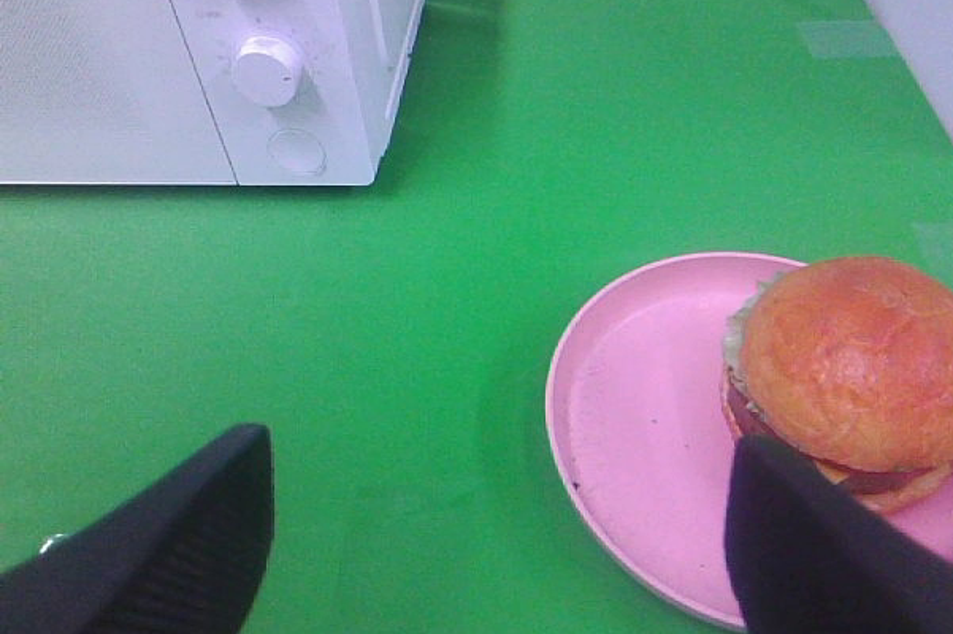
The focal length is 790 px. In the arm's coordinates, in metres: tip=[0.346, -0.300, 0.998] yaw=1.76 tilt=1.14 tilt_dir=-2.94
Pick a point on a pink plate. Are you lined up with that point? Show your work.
Pink plate: pixel (635, 420)
Where the gripper would land if lowered vertically: below the picture
Offset right in the picture ≈ 0.063 m
Offset up in the picture ≈ 0.170 m
Picture right, in the arm's axes = (cos(yaw), sin(yaw)) = (cos(1.76), sin(1.76)) = (-0.188, 0.982)
Picture up, in the arm's axes = (-sin(yaw), cos(yaw)) = (-0.982, -0.188)
Move = offset right * picture right + offset up * picture up = 0.063 * (-0.188, 0.982) + 0.170 * (-0.982, -0.188) = (-0.179, 0.030) m
Goal = tip + move = (0.346, -0.300) + (-0.179, 0.030) = (0.167, -0.270) m
Distance to move = sqrt((-0.179)^2 + 0.030^2) = 0.181 m
Lined up (within 0.02 m)? 0.181 >= 0.02, so no
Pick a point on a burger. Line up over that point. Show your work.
Burger: pixel (857, 363)
Where the gripper would land if lowered vertically: below the picture
Offset right in the picture ≈ 0.135 m
Offset up in the picture ≈ 0.129 m
Picture right, in the arm's axes = (cos(yaw), sin(yaw)) = (cos(1.76), sin(1.76)) = (-0.188, 0.982)
Picture up, in the arm's axes = (-sin(yaw), cos(yaw)) = (-0.982, -0.188)
Move = offset right * picture right + offset up * picture up = 0.135 * (-0.188, 0.982) + 0.129 * (-0.982, -0.188) = (-0.152, 0.108) m
Goal = tip + move = (0.346, -0.300) + (-0.152, 0.108) = (0.194, -0.192) m
Distance to move = sqrt((-0.152)^2 + 0.108^2) = 0.186 m
Already lined up (within 0.02 m)? 0.186 >= 0.02, so no
